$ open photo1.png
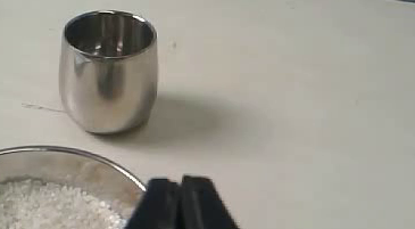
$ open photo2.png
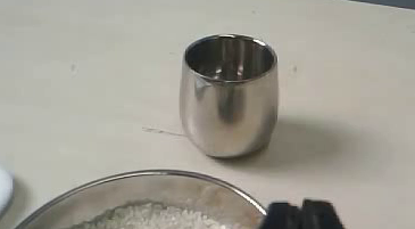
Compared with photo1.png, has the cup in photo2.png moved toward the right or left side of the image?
right
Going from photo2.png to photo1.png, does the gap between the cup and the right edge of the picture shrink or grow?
grow
